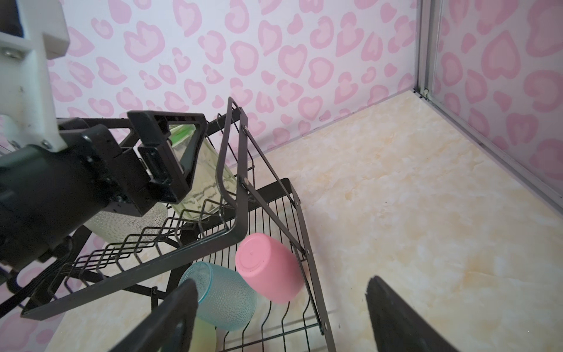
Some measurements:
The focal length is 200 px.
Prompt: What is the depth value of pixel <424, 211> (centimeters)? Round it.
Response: about 33 cm

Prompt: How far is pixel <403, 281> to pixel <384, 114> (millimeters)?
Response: about 377 mm

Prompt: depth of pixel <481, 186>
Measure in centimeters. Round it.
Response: about 32 cm

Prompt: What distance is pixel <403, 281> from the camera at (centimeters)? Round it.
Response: about 29 cm

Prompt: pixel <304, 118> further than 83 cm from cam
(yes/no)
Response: no

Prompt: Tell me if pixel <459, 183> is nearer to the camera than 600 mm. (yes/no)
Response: yes

